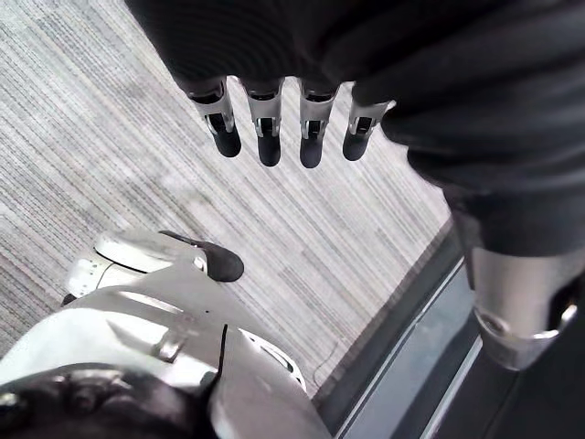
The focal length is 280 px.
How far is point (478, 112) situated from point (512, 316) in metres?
0.064

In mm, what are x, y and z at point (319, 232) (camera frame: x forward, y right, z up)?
(642, 44, -12)

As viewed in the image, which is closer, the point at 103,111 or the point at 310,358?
the point at 103,111

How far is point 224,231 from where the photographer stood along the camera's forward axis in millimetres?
566

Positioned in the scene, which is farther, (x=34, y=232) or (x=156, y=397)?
(x=34, y=232)

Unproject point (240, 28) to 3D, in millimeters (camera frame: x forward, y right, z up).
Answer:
(65, -14, 46)

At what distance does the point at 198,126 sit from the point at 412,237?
0.574 meters

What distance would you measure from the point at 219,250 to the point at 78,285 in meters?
0.286

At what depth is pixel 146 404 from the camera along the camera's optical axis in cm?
9.5

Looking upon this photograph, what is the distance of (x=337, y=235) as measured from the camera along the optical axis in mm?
658

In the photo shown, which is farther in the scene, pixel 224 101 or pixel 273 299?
pixel 273 299

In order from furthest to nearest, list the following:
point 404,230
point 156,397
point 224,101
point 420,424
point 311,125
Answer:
point 404,230 → point 420,424 → point 311,125 → point 224,101 → point 156,397

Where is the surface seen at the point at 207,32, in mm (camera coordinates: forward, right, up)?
(67, -22, 46)

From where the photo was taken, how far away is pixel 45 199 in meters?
0.463

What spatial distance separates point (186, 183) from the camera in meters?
0.543

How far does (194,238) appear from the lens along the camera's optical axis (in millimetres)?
544

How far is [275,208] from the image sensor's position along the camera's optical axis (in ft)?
1.994

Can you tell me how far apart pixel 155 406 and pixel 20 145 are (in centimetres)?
57.9

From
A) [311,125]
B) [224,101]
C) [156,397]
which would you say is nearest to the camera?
[156,397]

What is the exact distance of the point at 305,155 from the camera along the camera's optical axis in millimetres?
180

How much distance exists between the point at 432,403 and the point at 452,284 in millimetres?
243

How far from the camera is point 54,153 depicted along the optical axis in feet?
1.541

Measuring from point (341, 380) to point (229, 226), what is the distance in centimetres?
41.7
